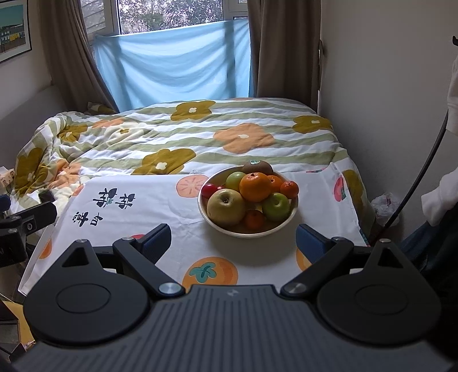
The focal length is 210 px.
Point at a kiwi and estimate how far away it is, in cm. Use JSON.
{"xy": [253, 166], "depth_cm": 45.1}
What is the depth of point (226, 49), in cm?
144.1
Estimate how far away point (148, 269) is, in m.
0.067
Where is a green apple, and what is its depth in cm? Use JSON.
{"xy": [275, 207], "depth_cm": 37.5}
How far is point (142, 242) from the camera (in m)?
0.095
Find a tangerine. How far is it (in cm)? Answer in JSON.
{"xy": [255, 186], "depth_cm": 37.8}
